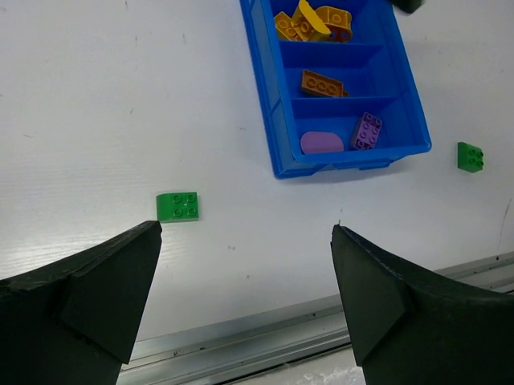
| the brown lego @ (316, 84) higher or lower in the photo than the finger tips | Higher. |
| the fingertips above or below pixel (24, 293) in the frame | Above. |
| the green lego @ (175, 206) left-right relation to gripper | Left. |
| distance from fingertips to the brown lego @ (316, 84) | 0.35 meters. |
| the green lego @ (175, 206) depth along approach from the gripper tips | 0.14 meters. |
